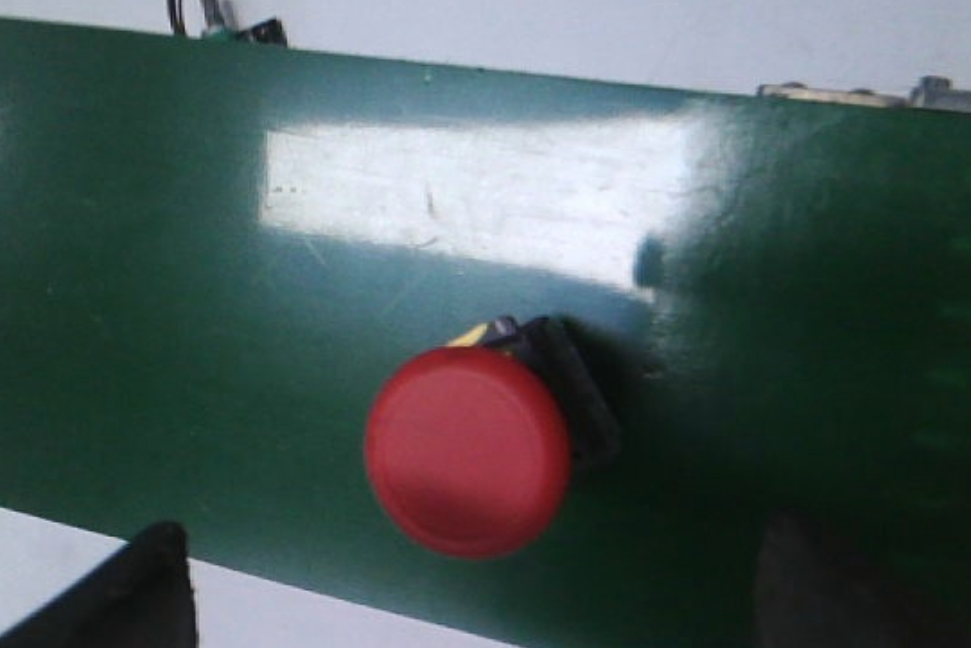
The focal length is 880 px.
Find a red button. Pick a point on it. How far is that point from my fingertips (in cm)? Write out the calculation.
Where the fingertips would meet: pixel (494, 586), depth ≈ 11.7 cm
Red button: pixel (467, 440), depth ≈ 16.2 cm
Forward = object depth - fingertip depth = 16.2 - 11.7 = 4.5 cm
Right of the fingertips ≈ -0.4 cm
Down from the fingertips ≈ -1.4 cm
Straight-line distance = √(forward² + right² + down²) = √(4.5² + (-0.4)² + (-1.4)²) = 4.7 cm
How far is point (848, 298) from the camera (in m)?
0.207
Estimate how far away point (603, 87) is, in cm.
21.8
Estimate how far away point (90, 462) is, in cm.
26.2
